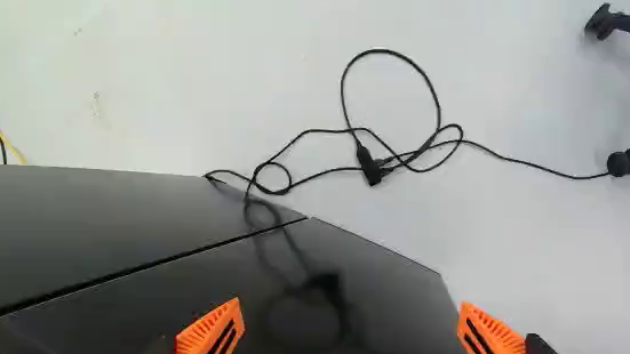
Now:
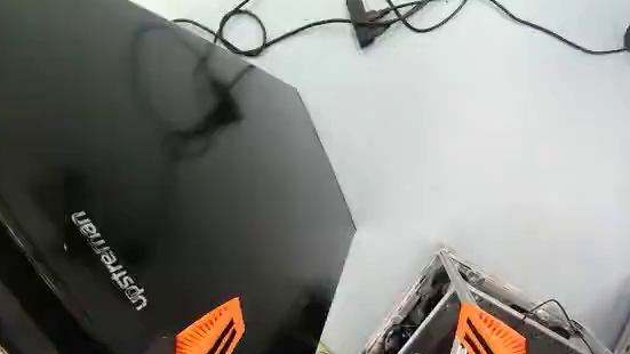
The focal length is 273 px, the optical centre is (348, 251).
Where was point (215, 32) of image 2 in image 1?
[250, 179]
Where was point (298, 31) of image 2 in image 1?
[317, 175]
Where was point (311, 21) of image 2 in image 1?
[328, 168]
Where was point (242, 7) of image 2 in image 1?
[272, 160]
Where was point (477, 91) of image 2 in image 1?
[476, 215]
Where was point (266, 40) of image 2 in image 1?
[292, 182]
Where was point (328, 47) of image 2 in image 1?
[344, 186]
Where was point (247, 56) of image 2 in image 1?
[277, 195]
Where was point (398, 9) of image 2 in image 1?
[400, 157]
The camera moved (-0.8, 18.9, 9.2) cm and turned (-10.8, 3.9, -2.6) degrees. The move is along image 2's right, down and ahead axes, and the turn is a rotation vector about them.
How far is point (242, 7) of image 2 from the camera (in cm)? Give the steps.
In image 1: (272, 160)
Lens distortion: too large to triangulate
Depth by eye ≈ 73.5 cm
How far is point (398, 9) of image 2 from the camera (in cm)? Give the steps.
In image 1: (400, 157)
Lens distortion: too large to triangulate
Depth by eye ≈ 69.7 cm
